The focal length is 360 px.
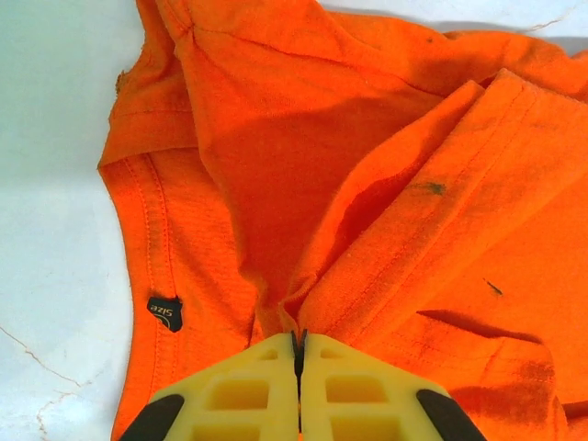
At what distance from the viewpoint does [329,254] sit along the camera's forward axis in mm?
139

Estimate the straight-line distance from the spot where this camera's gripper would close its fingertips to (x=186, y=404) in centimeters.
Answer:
3.9

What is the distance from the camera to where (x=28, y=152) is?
0.554ft

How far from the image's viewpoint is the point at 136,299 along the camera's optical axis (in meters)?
0.176

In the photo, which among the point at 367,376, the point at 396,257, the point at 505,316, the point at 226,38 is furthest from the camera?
the point at 505,316

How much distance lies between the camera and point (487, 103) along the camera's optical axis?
149 millimetres

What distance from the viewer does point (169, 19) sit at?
156 mm

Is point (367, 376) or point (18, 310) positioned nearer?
point (367, 376)

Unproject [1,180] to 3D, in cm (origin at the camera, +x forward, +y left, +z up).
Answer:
(16.9, 13.8, 1.9)

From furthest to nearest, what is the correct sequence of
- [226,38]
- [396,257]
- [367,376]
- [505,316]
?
1. [505,316]
2. [226,38]
3. [396,257]
4. [367,376]

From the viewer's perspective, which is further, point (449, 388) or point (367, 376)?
point (449, 388)

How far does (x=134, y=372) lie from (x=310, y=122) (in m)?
0.150

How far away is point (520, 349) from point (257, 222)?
0.158m

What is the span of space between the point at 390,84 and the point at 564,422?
0.202 meters

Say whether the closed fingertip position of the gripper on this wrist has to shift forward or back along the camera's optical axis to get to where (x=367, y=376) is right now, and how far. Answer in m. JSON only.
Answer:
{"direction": "back", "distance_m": 0.023}

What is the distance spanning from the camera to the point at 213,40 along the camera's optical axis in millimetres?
161

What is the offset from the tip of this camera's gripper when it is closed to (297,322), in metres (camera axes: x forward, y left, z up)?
(0.020, 0.001, 0.003)

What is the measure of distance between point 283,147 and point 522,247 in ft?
0.447

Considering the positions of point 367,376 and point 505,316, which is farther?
point 505,316

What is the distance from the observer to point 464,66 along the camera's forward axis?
17.7cm

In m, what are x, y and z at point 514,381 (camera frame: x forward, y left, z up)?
(0.194, -0.119, -0.088)

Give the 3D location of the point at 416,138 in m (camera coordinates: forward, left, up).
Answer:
(0.153, -0.052, 0.035)

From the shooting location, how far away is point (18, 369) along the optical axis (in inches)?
6.98

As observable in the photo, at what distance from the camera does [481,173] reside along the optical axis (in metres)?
0.148

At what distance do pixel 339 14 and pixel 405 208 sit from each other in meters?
0.101

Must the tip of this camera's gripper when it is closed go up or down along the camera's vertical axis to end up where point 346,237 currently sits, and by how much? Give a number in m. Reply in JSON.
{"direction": "up", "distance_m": 0.028}

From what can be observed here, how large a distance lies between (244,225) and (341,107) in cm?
7.3
